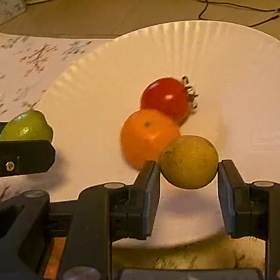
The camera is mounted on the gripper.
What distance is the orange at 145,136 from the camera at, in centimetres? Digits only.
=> 23.4
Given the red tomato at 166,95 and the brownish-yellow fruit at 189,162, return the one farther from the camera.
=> red tomato
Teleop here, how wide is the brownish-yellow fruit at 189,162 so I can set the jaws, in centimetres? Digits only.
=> 2.4
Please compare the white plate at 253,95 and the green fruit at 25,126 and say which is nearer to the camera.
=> green fruit
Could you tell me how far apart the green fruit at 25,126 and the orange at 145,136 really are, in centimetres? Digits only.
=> 7.8
